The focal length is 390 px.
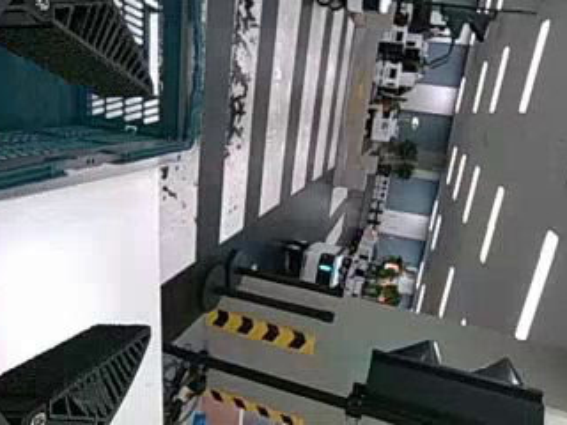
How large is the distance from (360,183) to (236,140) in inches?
173.91

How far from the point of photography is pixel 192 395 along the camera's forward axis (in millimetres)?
2662

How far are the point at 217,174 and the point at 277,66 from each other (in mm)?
1178

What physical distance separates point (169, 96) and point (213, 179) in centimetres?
207.4

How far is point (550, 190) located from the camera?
3.971m

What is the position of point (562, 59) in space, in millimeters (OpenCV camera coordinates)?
(3264, -1797, 4320)

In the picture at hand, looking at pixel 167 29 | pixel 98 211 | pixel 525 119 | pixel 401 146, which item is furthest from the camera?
pixel 401 146

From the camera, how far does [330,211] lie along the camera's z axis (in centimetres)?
714.3

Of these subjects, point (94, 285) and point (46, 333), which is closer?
point (46, 333)

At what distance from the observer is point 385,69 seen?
27.796 ft

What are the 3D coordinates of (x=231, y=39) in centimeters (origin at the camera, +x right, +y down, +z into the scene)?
(-31.7, -105.7, 234.6)

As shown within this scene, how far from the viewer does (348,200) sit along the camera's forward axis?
30.436ft

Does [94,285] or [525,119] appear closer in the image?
[94,285]

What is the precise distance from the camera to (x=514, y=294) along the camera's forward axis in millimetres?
4421

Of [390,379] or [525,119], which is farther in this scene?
[525,119]

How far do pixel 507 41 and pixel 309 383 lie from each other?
7947 millimetres

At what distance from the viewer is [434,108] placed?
12.446m

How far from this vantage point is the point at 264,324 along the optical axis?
2.668 meters

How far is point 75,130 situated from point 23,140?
90 millimetres

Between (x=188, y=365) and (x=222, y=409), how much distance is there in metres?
0.723

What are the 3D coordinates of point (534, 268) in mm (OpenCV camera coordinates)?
(2688, 599, 3992)

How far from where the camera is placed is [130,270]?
2.099ft

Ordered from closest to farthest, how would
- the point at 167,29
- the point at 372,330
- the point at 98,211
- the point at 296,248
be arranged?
the point at 167,29, the point at 98,211, the point at 372,330, the point at 296,248
